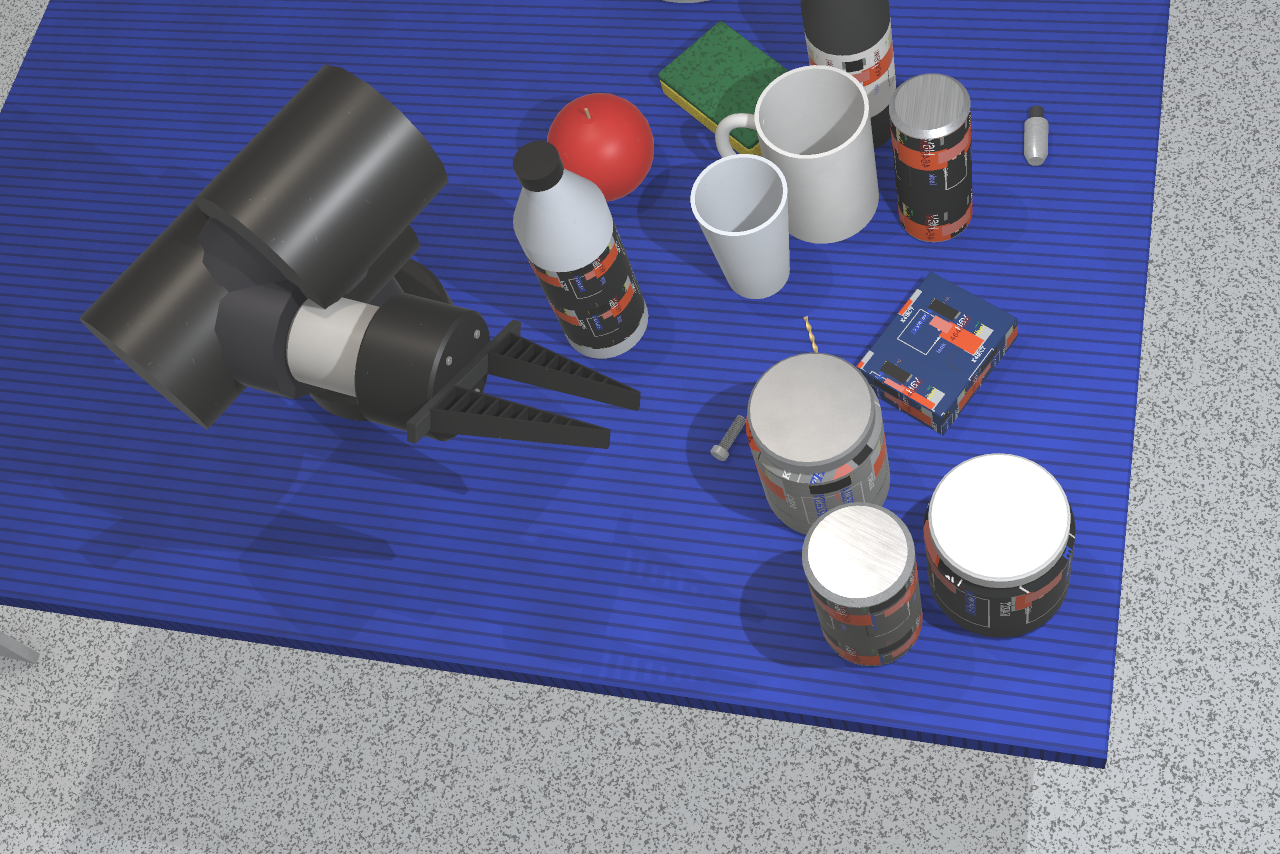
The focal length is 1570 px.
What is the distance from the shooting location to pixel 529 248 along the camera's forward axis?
103.4cm

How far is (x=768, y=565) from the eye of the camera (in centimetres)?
105.8

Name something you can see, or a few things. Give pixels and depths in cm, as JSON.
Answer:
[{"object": "mug", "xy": [812, 126], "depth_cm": 115.6}, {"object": "bottle", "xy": [577, 254], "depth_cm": 103.1}]

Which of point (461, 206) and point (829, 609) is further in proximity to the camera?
point (461, 206)

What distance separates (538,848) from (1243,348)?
1001mm

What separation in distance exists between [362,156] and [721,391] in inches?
13.93

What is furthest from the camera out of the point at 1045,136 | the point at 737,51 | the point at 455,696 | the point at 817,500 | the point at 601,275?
the point at 455,696

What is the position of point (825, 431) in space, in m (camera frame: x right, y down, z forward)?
(0.114, 0.003, 0.964)

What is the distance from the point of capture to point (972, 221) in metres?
1.143

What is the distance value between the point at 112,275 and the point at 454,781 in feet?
2.558

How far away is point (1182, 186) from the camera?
195.8 centimetres

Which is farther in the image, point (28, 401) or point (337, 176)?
point (28, 401)

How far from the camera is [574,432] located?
2.757ft

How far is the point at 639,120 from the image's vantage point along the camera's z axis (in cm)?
116.9

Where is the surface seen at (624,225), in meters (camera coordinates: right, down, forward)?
(-0.012, -0.154, 1.202)

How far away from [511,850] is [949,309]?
947mm

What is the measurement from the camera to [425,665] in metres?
1.098

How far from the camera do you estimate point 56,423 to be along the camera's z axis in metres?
1.227
